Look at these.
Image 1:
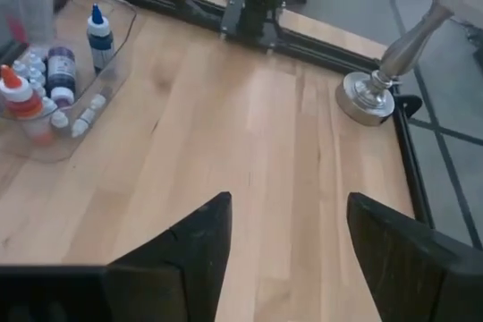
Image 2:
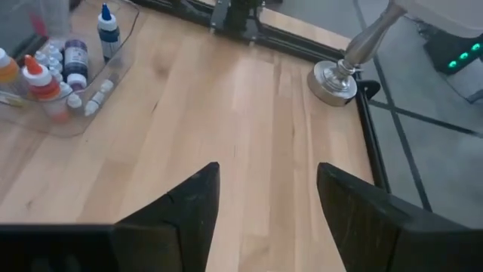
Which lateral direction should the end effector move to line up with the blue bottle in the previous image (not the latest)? left
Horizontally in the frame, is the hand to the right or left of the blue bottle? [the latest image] right
